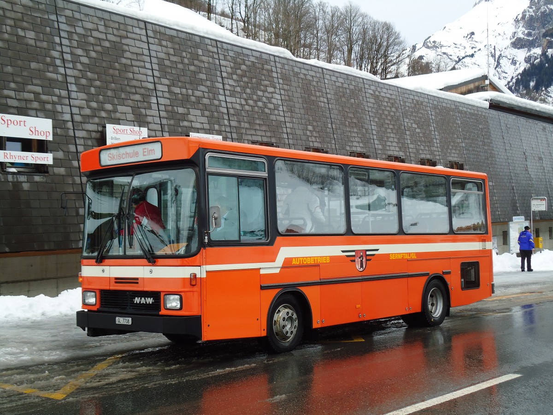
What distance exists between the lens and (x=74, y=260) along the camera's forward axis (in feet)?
49.8

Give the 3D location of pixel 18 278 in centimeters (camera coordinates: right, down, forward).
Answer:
(-599, 165, 1397)

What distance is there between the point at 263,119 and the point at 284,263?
12.2 meters

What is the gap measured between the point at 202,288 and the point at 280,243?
64.9 inches

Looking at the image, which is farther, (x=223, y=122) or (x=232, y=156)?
(x=223, y=122)

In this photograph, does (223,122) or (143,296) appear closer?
(143,296)

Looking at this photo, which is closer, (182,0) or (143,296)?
(143,296)

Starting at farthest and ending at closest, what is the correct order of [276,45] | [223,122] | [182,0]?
[182,0] > [276,45] > [223,122]

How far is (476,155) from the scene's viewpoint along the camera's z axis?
108 ft

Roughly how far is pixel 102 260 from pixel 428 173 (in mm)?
6681

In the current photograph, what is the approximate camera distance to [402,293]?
11172 millimetres

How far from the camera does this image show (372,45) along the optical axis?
250ft

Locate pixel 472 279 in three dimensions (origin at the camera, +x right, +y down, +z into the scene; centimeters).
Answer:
(424, 156, 1302)

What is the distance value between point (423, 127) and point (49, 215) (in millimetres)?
20064

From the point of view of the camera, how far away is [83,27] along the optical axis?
15711mm

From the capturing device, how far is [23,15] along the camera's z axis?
14.5 meters

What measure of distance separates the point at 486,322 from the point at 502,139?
26.0m

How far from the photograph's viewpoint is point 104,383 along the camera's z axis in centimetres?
706

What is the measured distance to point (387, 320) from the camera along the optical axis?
1302cm

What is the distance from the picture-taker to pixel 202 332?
24.9ft

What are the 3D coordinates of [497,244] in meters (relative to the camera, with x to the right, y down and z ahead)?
(12.34, 2.07, 33.53)

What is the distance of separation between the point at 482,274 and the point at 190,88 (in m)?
9.96

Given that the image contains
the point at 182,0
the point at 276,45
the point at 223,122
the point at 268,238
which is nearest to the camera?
the point at 268,238
